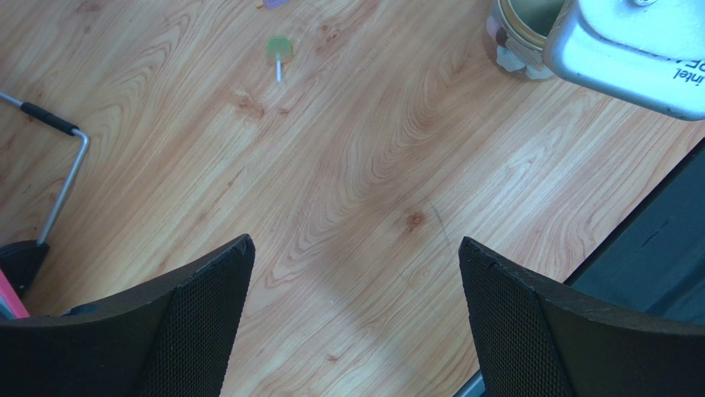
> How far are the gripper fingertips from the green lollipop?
0.218 m
